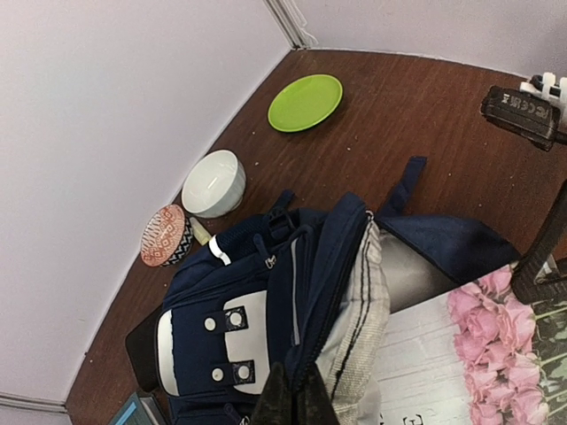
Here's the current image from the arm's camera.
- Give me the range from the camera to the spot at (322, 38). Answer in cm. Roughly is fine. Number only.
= 66
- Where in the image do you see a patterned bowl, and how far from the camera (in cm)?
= (165, 235), 53cm
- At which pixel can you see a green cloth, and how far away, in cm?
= No green cloth in view.
